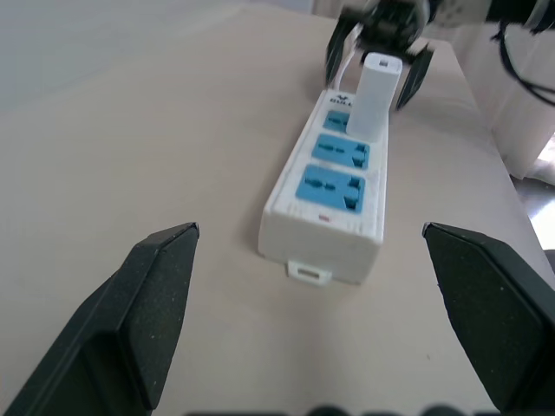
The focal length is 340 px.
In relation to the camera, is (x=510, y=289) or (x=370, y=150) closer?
(x=510, y=289)

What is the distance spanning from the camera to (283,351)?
0.134m

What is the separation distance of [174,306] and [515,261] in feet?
0.250

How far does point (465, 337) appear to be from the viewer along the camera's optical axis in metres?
0.080

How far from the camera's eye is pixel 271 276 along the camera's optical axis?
0.164m

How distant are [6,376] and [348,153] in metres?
0.182

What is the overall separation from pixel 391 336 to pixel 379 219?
0.052 meters

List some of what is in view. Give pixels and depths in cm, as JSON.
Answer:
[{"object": "white charger", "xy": [377, 94], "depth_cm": 20.3}]

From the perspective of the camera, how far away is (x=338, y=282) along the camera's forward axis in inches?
6.49

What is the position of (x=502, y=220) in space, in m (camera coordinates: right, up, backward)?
(0.147, -0.007, -0.222)

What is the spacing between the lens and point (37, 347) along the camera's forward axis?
0.404 feet

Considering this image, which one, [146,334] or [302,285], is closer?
[146,334]

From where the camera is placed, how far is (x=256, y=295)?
154mm

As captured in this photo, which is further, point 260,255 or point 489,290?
point 260,255

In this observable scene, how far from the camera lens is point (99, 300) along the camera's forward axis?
0.205 feet

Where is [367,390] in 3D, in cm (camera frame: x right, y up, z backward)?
(3.3, -6.7, -12.6)

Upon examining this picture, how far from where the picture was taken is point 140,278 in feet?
0.217

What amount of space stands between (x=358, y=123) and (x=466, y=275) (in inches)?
6.00
